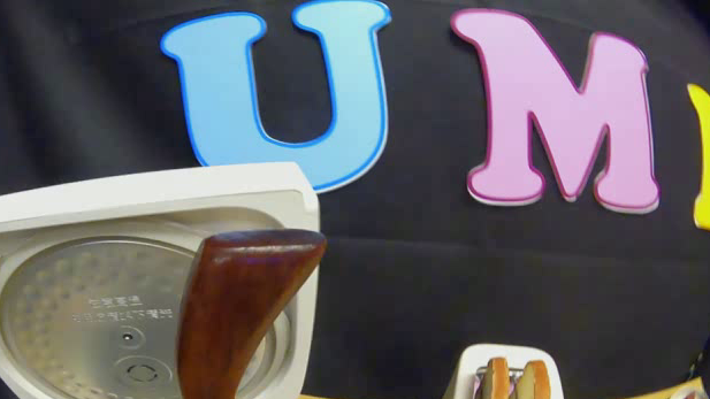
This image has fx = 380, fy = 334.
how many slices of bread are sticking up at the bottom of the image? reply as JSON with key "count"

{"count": 2}

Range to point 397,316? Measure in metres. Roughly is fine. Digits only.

0.55

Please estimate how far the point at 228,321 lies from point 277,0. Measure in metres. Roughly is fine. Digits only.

0.56

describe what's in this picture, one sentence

An open white appliance lid with a round metal inner panel and a brown wooden-looking piece in front of it, with colorful letters on a black cloth behind and a white toaster-like item holding bread at the bottom.

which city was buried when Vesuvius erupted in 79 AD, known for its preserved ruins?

Pompeii was buried by the eruption.

